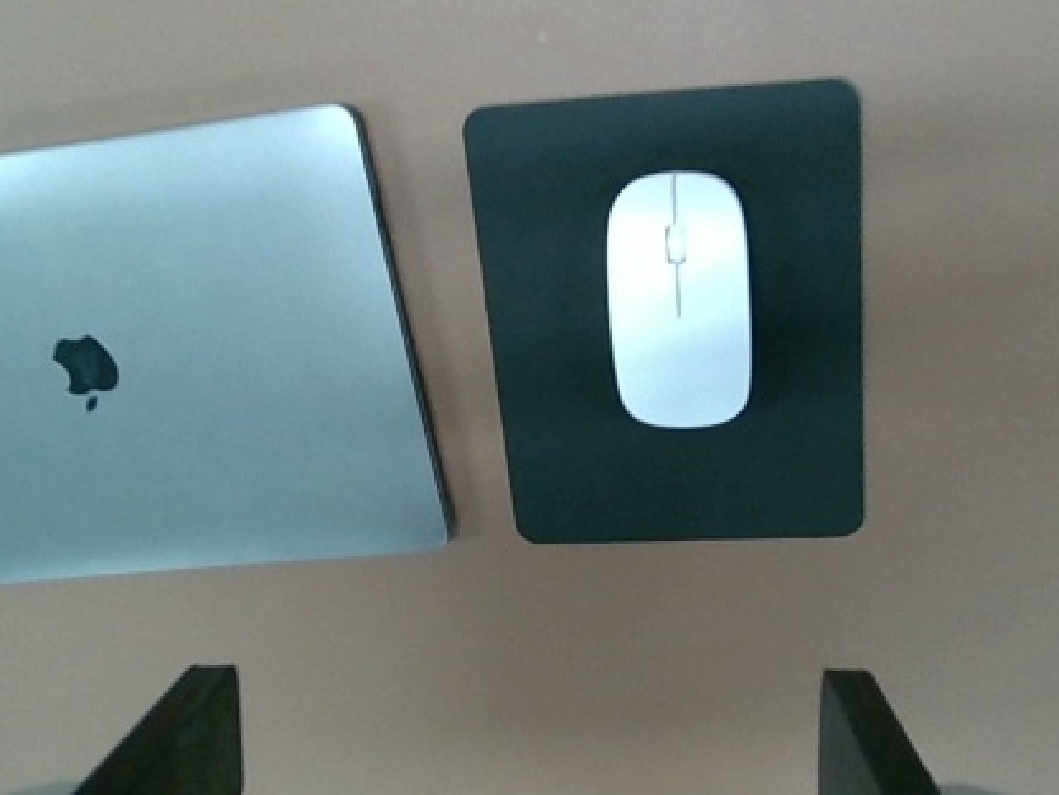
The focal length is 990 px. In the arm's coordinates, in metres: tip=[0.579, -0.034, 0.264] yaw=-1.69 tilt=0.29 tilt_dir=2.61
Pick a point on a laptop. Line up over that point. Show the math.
Laptop: at (118, 349)
Going straight down, the gripper lands at: (644, 250)
Offset right in the image ≈ -0.243 m
Offset up in the image ≈ -0.049 m
Image right, in the arm's axes = (cos(yaw), sin(yaw)) = (cos(-1.69), sin(-1.69)) = (-0.119, -0.993)
Image up, in the arm's axes = (-sin(yaw), cos(yaw)) = (0.993, -0.119)
Move = offset right × image right + offset up × image up = -0.243 × (-0.119, -0.993) + (-0.049) × (0.993, -0.119) = (-0.020, 0.247) m
New position = tip + move = (0.579, -0.034) + (-0.020, 0.247) = (0.559, 0.213) m
Distance to move = √((-0.020)² + 0.247²) = 0.248 m
Lined up to begin with (within 0.02 m)? 0.248 ≥ 0.02, so no
